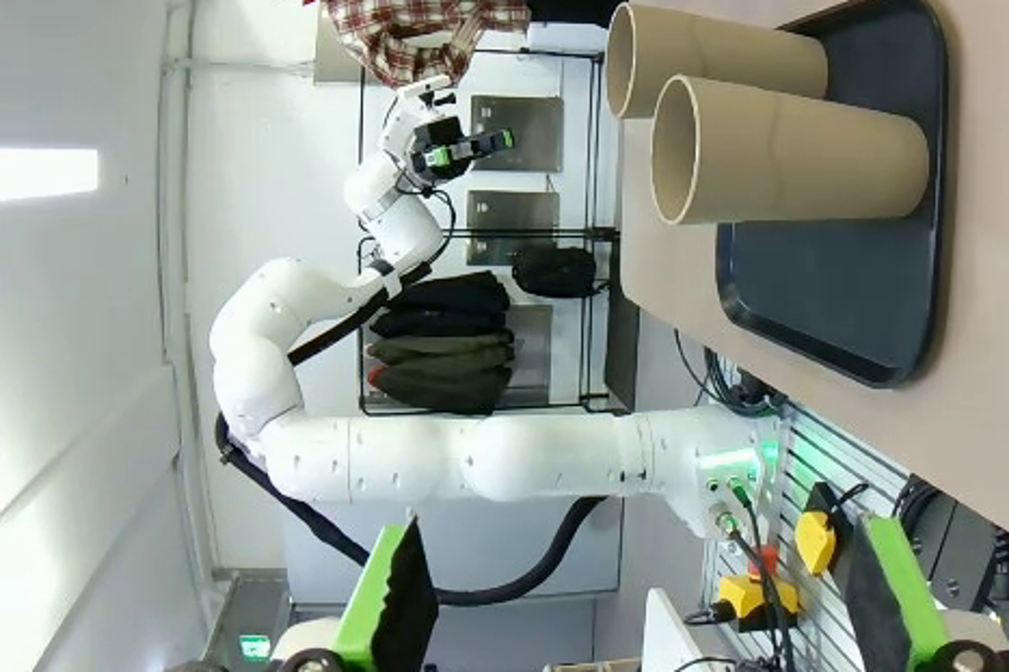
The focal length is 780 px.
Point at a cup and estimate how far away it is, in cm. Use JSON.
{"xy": [737, 154], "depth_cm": 40.7}
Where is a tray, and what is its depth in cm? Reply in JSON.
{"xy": [839, 290], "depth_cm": 56.4}
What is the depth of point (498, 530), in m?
4.229
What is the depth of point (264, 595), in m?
4.334
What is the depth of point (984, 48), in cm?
39.5
